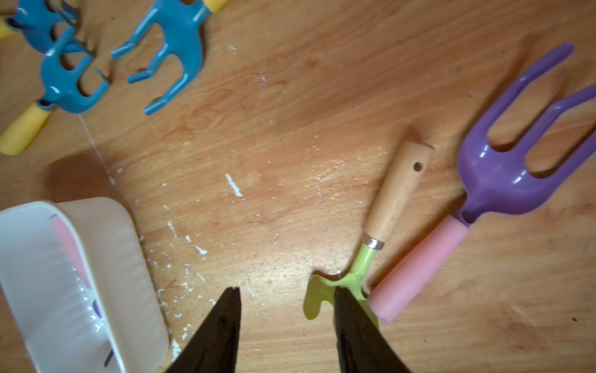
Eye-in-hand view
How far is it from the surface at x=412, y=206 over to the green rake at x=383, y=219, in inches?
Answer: Approx. 1.4 in.
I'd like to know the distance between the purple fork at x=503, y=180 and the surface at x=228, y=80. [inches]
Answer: Approx. 9.8 in.
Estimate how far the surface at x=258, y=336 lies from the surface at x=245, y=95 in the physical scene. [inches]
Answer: Approx. 10.0 in.
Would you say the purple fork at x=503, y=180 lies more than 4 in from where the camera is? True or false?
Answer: True.
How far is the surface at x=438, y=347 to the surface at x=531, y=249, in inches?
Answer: Approx. 4.5 in.
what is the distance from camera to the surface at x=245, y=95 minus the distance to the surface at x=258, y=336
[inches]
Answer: Approx. -1.7 in.
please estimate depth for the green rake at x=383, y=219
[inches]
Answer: Approx. 6.7 in.
